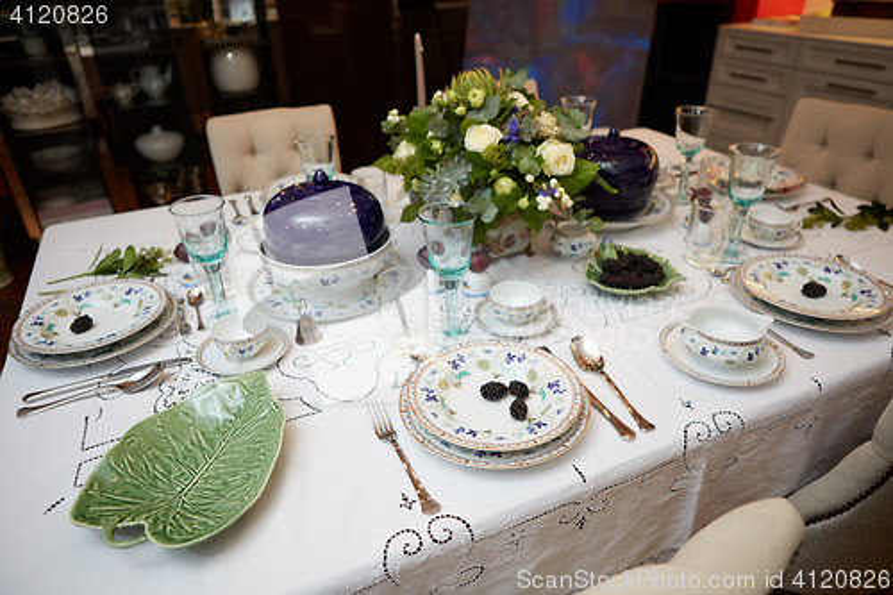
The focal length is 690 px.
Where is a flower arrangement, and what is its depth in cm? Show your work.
Location: (492, 152)
Edge pixels: (384, 133), (613, 190)
Size in the image = √((613 - 384)² + (190 - 133)²) = 236 px
Physical size ≈ 37.4 cm
Distance from the camera = focal length · physical size / size in the image = 690 · 37.4 / 236 = 109.3 cm
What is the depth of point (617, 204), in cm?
131.0
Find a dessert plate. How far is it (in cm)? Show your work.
Location: (495, 454)
Edge pixels: (409, 435), (572, 445)
Size in the image = √((572 - 409)² + (445 - 435)²) = 163 px
Physical size ≈ 18.8 cm
Distance from the camera = focal length · physical size / size in the image = 690 · 18.8 / 163 = 79.6 cm
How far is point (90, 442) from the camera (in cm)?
85.1
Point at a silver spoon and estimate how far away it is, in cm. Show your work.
Location: (91, 392)
Edge pixels: (16, 415), (163, 370)
Size in the image = √((163 - 16)² + (415 - 370)²) = 154 px
Physical size ≈ 21.0 cm
Distance from the camera = focal length · physical size / size in the image = 690 · 21.0 / 154 = 94.1 cm
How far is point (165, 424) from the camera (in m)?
0.84
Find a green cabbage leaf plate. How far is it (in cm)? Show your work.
Location: (188, 467)
Edge pixels: (81, 526), (281, 406)
Size in the image = √((281 - 81)² + (526 - 406)²) = 233 px
Physical size ≈ 26.9 cm
Distance from the camera = focal length · physical size / size in the image = 690 · 26.9 / 233 = 79.7 cm
